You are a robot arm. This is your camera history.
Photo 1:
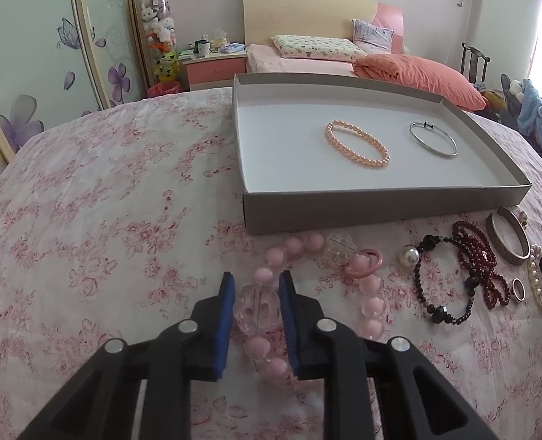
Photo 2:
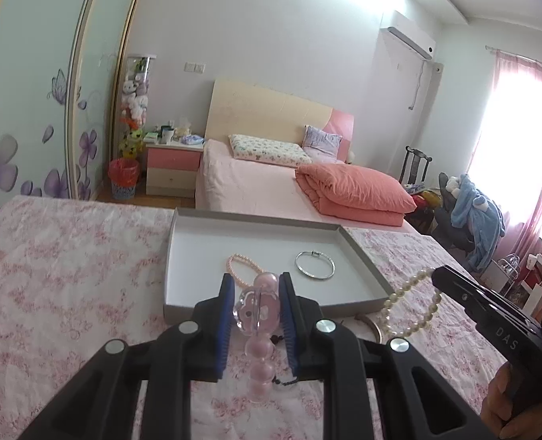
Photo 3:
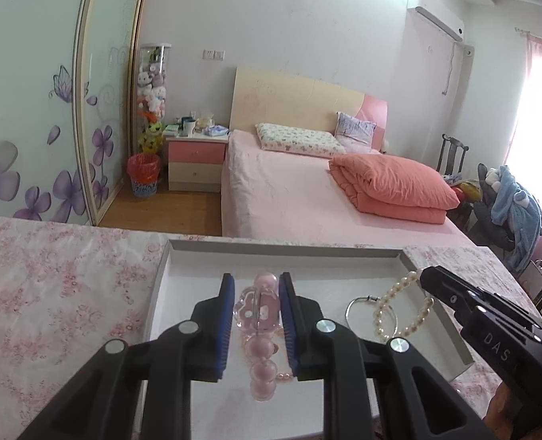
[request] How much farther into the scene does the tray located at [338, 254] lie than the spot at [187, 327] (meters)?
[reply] 0.240 m
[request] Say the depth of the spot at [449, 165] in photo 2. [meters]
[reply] 2.313 m
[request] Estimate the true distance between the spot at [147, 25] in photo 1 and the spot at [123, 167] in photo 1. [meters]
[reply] 1.912 m
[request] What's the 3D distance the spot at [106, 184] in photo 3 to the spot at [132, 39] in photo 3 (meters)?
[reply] 1.220 m
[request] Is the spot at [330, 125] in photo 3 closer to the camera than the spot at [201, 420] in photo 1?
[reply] No
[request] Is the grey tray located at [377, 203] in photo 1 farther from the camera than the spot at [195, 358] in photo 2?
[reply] Yes
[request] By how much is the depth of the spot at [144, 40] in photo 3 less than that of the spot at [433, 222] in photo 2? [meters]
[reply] 0.774 m
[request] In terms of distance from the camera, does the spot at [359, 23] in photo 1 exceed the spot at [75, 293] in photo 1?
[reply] Yes
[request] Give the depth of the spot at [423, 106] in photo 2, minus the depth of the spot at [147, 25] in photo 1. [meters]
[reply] 1.388 m
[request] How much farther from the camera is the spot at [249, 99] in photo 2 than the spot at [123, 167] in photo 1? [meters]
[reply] 1.824 m
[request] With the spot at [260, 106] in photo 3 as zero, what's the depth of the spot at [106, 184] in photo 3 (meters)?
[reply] -0.416 m
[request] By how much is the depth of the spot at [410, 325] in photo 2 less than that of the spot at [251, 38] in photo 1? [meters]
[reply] 1.260 m
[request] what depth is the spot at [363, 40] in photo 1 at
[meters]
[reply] 1.570 m
